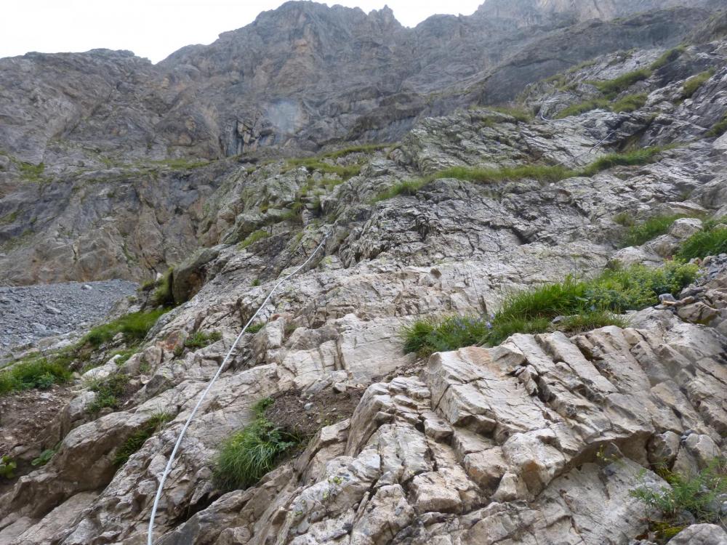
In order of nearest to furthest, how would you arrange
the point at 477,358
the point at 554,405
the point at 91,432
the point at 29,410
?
the point at 554,405 < the point at 477,358 < the point at 91,432 < the point at 29,410

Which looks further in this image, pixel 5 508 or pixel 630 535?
pixel 5 508

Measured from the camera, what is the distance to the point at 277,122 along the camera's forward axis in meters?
61.0

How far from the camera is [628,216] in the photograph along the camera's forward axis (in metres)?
8.83

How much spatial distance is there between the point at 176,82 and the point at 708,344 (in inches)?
3232

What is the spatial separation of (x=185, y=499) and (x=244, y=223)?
1185 centimetres

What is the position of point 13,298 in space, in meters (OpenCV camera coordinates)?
(-18.63, 1.37, 21.03)

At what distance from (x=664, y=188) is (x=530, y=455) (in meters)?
9.77

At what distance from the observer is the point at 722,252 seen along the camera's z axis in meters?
5.56

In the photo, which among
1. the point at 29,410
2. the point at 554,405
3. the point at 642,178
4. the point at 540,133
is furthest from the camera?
the point at 540,133

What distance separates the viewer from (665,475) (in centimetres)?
280

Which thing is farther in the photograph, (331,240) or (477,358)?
(331,240)

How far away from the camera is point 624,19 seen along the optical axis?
4009cm

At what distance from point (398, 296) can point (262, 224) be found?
9.24m

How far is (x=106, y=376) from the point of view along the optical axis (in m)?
8.11

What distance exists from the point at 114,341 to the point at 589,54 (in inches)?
1736

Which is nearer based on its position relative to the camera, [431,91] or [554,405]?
[554,405]

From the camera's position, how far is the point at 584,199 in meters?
10.1

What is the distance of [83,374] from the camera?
372 inches

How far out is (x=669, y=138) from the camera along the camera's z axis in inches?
510

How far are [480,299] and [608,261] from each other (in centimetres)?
267

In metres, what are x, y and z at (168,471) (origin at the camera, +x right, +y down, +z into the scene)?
(-2.24, 2.29, 4.54)

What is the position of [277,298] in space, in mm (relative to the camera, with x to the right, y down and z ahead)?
(-1885, 565, 8648)
